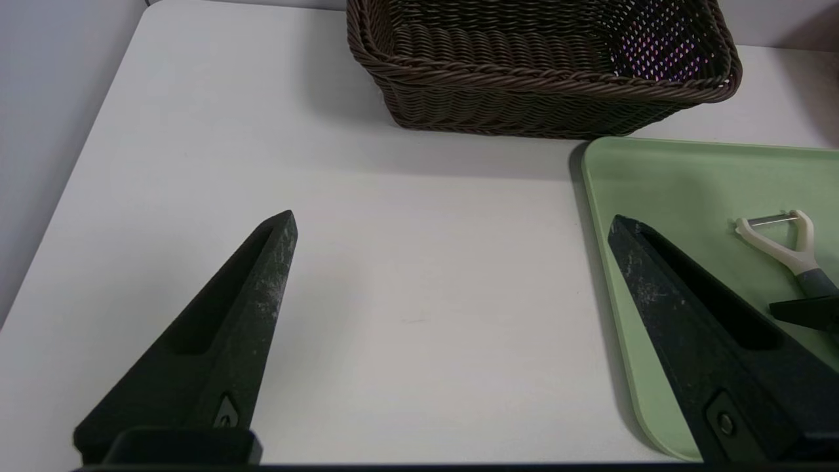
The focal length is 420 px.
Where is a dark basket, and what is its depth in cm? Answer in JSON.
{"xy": [546, 79], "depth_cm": 28.9}
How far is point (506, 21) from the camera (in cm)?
43.5
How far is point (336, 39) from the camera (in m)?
0.433
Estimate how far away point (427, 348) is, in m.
0.298
